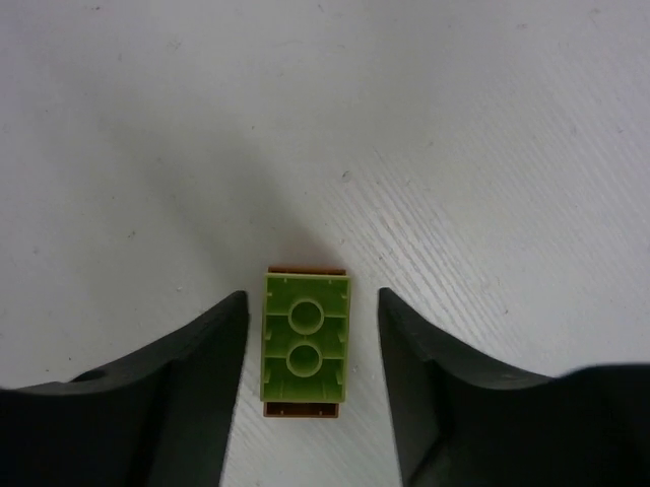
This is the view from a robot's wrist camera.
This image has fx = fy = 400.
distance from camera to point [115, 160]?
roughly 16.6 centimeters
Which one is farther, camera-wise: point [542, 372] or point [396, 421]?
point [542, 372]
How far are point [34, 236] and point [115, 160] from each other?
roughly 4.7 centimeters
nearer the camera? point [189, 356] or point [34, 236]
point [189, 356]
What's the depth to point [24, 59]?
roughly 16.1 centimeters
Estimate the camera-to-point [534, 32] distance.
roughly 17.2 centimeters
